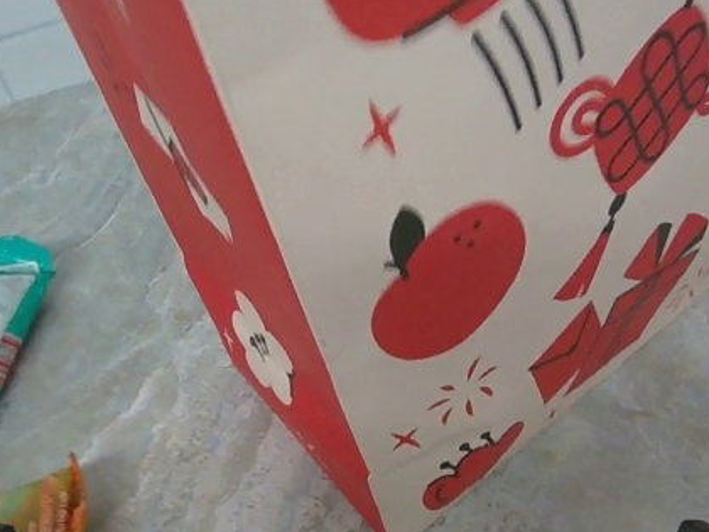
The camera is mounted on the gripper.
The image puts the spot at [574, 259] at a depth of 15.9 cm.
A string stretched from the spot at [613, 198] to the spot at [515, 166] would measure 4.0 cm.
Comparing the spot at [411, 485] and the spot at [473, 218], the smaller distance from the camera belongs to the spot at [473, 218].
The image puts the spot at [615, 107] at a depth of 13.7 cm.
Along the viewing axis, the spot at [41, 465] lies beyond the spot at [613, 198] by 10.3 cm.
The segment joining the spot at [473, 218] and the spot at [41, 465] has a length of 21.7 cm.
The distance from the camera to the spot at [515, 166] is 12.9 cm.
